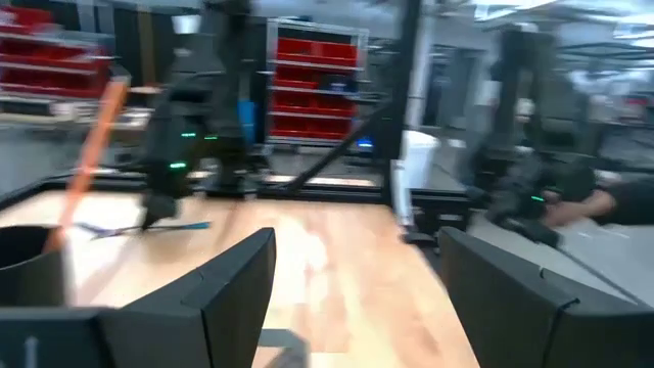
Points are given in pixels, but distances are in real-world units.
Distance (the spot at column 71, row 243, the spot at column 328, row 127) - 4513 millimeters
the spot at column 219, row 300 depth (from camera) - 64 millimeters
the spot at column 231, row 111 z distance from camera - 662 millimeters
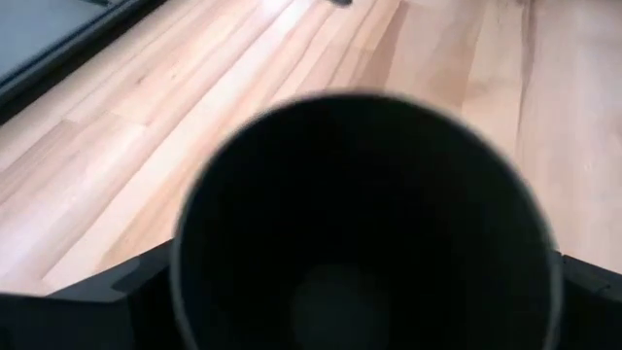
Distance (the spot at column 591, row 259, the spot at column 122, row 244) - 302 millimeters
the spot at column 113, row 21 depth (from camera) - 327 millimeters
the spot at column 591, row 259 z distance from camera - 199 millimeters
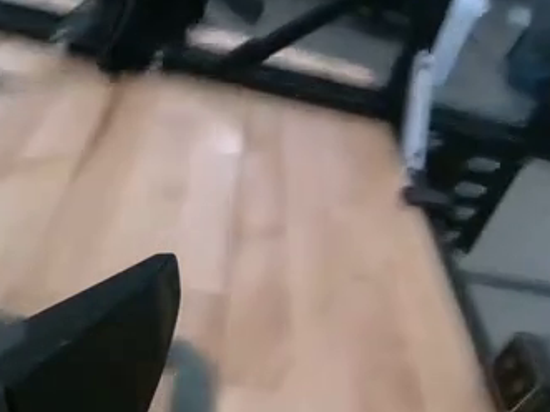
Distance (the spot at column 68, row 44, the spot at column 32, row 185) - 274 millimeters
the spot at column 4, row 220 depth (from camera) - 418 millimeters
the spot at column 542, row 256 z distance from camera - 2206 millimeters
